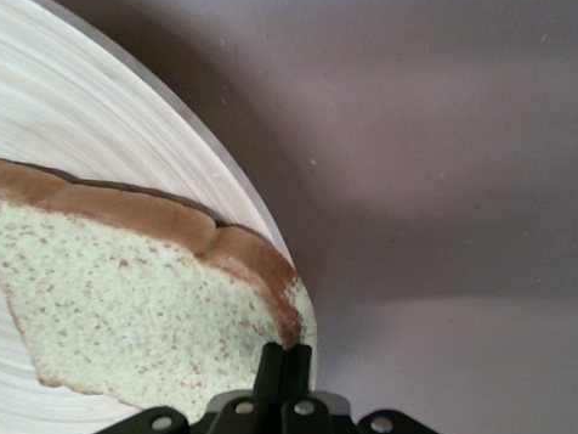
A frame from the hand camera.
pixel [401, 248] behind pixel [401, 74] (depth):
0.04 m.
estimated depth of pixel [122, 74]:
0.14 m.
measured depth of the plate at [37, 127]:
0.16 m.
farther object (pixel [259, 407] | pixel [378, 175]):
Pixel [378, 175].
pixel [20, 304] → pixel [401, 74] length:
0.18 m.
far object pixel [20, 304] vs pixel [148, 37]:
Pixel [20, 304].
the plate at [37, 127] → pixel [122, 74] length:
0.05 m.
